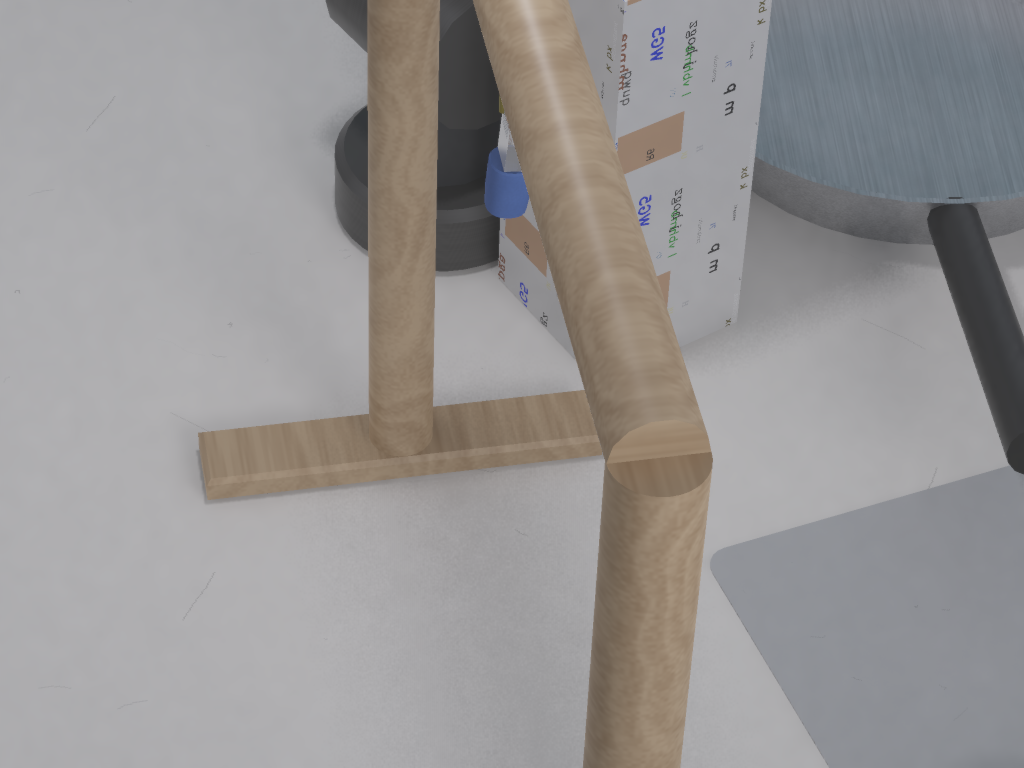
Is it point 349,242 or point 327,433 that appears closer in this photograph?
point 327,433

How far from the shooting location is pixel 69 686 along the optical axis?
3.888ft

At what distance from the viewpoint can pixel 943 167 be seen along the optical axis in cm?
140.7

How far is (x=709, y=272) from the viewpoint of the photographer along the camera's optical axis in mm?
1304

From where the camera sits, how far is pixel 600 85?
120.9 centimetres

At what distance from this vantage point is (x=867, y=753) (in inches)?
46.15

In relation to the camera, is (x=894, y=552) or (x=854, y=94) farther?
(x=854, y=94)

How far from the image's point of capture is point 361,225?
1350 millimetres

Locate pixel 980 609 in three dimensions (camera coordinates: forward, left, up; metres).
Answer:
(1.225, -0.182, -0.087)

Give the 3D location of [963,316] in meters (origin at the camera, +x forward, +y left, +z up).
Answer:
(1.271, -0.182, 0.027)

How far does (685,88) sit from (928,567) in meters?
0.211

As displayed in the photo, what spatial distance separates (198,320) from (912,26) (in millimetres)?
380

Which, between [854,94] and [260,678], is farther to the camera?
[854,94]

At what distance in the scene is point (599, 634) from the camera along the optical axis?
785 mm

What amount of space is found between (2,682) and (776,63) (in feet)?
1.604

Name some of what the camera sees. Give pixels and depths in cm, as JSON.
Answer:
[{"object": "plug", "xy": [505, 178], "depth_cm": 92.3}]

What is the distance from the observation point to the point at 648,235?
1.264 m

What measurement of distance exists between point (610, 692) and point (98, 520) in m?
0.490
